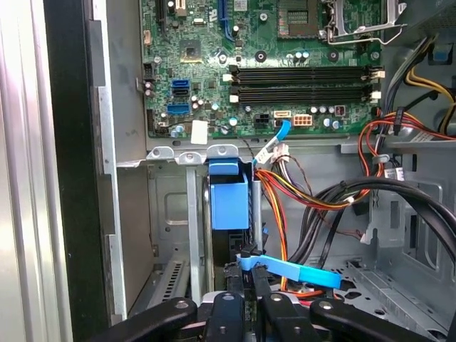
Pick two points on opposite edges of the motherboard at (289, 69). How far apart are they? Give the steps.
True size ≈ 23.7 cm
Opposite edges: (143, 69), (380, 69)
Size in pixels = 380 - 143 = 237 px
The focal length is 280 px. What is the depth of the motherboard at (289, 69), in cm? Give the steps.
Depth = focal length · true size / size in pixels = 280 · 23.7 / 237 = 28.0 cm
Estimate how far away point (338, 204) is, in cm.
25.8
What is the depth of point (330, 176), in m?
0.312
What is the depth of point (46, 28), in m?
0.133
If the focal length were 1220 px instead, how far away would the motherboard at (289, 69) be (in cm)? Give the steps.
Depth = focal length · true size / size in pixels = 1220 · 23.7 / 237 = 122.0 cm
